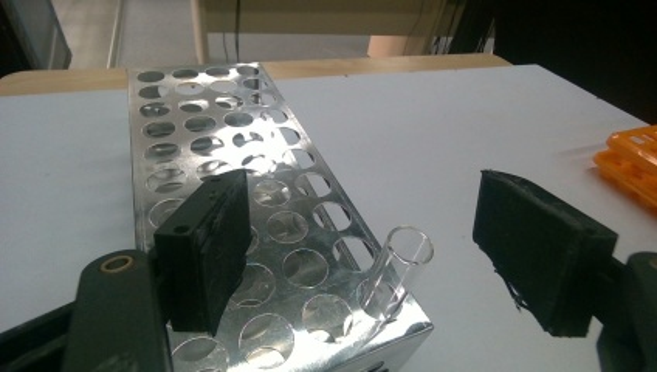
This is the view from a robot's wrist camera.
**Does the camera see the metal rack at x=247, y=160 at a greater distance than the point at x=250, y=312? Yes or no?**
yes

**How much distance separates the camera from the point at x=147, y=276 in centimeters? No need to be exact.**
6 centimetres

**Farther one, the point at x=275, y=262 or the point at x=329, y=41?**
the point at x=329, y=41

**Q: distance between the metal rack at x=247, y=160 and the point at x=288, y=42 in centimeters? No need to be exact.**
239 centimetres

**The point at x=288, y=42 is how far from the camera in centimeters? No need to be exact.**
235 centimetres

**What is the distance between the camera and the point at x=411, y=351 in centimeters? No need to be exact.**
14 centimetres

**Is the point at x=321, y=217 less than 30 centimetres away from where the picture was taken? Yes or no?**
yes

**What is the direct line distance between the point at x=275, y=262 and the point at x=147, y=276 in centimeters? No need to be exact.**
8 centimetres

